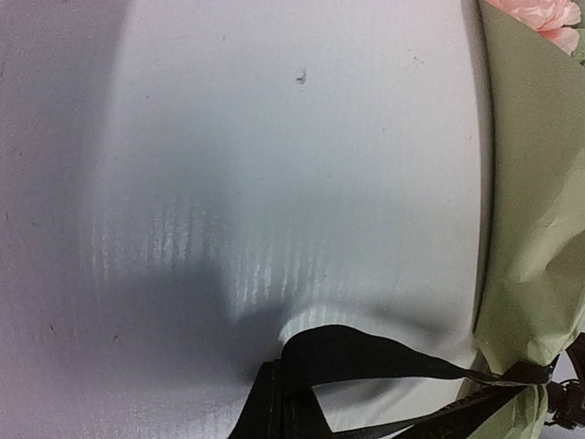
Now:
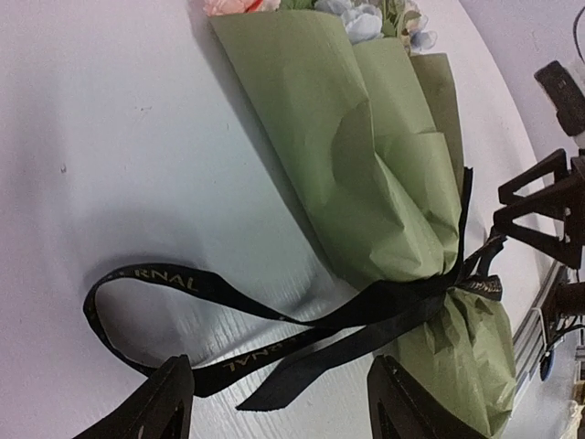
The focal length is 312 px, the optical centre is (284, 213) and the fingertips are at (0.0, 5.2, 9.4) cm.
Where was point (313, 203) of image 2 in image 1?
[511, 275]
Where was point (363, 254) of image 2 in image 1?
[525, 338]
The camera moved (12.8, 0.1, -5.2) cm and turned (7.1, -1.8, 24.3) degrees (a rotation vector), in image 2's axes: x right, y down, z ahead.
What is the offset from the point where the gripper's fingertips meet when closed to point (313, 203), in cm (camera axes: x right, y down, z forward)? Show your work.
Same point in image 1: (511, 275)
Lens distortion: too large to triangulate
Estimated depth ≈ 19.3 cm
Right of the camera = (x - centre x) × depth / focal length = (313 - 284) × 19.3 / 312 = 1.8 cm
Down from the camera = (y - centre y) × depth / focal length = (203 - 213) × 19.3 / 312 = -0.6 cm
Offset = (right, down, depth) - fingertips = (1.8, -0.6, 19.3) - (0.0, 5.2, 9.4) = (1.8, -5.8, 9.9) cm
If I closed now, would that point be between the fingertips? no
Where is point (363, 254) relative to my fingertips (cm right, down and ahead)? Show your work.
Same point in image 1: (525, 338)
Lens distortion: too large to triangulate
Estimated depth ≈ 18.3 cm
Right of the camera = (x - centre x) × depth / focal length = (363 - 284) × 18.3 / 312 = 4.6 cm
Down from the camera = (y - centre y) × depth / focal length = (254 - 213) × 18.3 / 312 = 2.4 cm
Offset = (right, down, depth) - fingertips = (4.6, 2.4, 18.3) - (0.0, 5.2, 9.4) = (4.6, -2.8, 8.9) cm
If I closed now, would that point be between the fingertips? no
